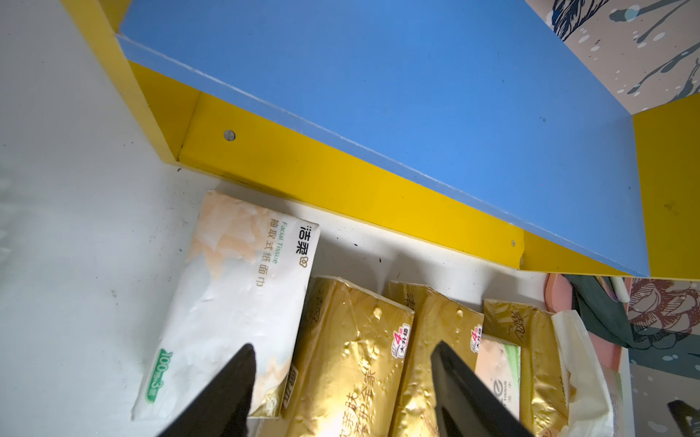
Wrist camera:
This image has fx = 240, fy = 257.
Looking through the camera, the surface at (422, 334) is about 0.217m away.
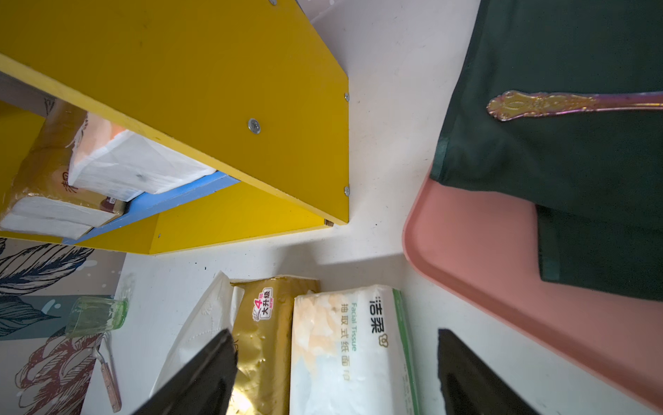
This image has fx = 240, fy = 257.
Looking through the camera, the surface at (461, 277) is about 0.189m away.
